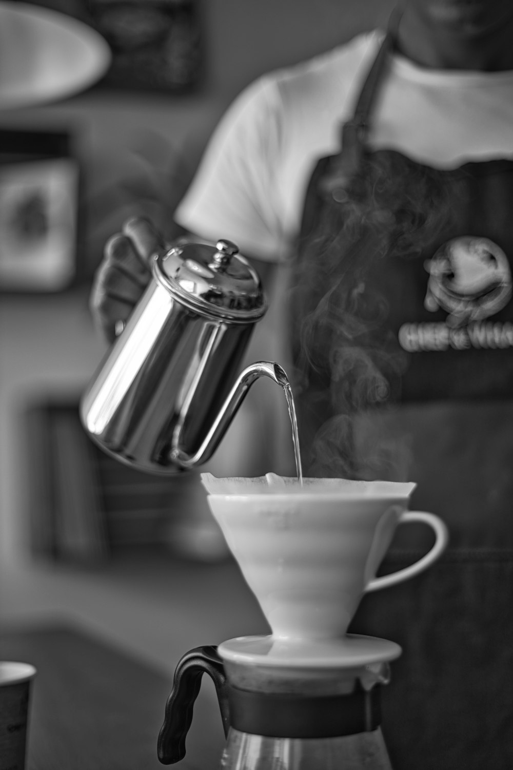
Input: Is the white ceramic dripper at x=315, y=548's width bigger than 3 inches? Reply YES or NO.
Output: YES.
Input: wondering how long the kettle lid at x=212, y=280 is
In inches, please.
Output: 2.8 inches.
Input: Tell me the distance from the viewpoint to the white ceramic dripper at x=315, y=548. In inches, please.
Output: 25.1 inches.
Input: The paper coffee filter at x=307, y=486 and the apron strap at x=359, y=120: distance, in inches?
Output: 22.9 inches.
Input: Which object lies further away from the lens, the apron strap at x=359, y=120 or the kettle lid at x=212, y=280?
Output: The apron strap.
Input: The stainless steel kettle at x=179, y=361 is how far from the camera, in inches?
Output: 32.5 inches.
